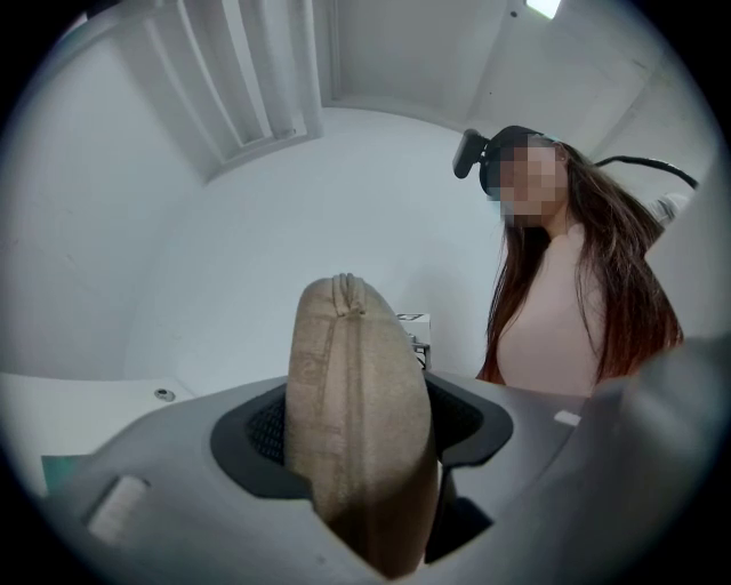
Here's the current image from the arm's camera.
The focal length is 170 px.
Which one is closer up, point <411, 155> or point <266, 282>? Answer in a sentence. Point <266, 282> is in front.
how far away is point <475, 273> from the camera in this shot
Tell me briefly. About 53.5 cm.
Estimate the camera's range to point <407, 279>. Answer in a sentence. That's 51.3 cm.
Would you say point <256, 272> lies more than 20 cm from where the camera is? yes
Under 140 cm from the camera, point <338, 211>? yes
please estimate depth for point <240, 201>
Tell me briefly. 60.3 cm or so.
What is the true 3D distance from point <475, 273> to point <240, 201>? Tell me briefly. ~97.7 cm
